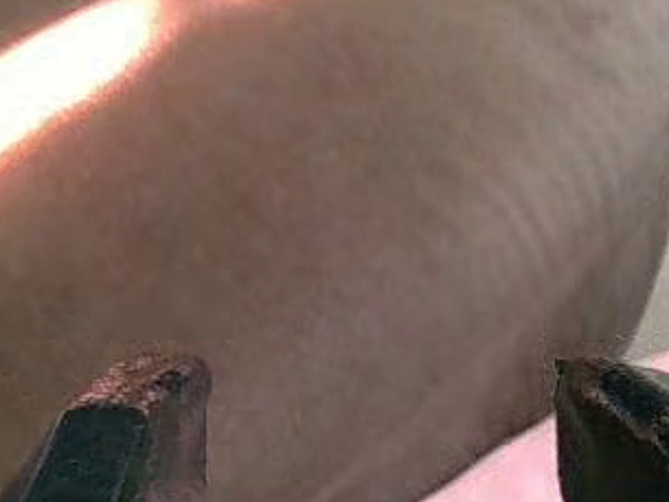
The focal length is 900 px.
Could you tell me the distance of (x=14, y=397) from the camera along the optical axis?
0.805ft

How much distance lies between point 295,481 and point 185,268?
0.234 feet

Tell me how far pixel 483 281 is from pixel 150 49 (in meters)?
0.146

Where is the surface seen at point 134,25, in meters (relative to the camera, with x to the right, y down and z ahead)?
(-0.075, -0.084, 0.339)

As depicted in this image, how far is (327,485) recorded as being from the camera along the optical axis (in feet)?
0.863

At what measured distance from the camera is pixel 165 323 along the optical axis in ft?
0.853

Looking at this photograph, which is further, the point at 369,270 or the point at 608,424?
the point at 369,270

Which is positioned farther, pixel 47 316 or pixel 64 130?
pixel 64 130

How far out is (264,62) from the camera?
0.320 meters

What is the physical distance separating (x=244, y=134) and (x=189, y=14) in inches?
2.78

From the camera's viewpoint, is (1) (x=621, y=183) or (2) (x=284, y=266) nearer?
(2) (x=284, y=266)

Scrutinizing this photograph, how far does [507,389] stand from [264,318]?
89 millimetres

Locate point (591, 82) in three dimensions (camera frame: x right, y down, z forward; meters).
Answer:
(0.093, -0.061, 0.333)

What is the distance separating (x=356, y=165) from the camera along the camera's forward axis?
294 mm

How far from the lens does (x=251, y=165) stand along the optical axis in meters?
0.291

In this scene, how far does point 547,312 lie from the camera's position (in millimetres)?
304

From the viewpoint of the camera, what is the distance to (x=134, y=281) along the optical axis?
266 millimetres

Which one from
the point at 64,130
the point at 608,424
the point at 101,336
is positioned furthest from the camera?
the point at 64,130

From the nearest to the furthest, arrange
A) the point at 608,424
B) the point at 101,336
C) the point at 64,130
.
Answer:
1. the point at 608,424
2. the point at 101,336
3. the point at 64,130

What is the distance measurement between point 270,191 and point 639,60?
6.30 inches

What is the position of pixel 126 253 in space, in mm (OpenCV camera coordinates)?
(-63, 1, 271)

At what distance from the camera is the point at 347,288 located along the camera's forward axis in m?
0.273

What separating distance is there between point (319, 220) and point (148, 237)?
5.3 centimetres
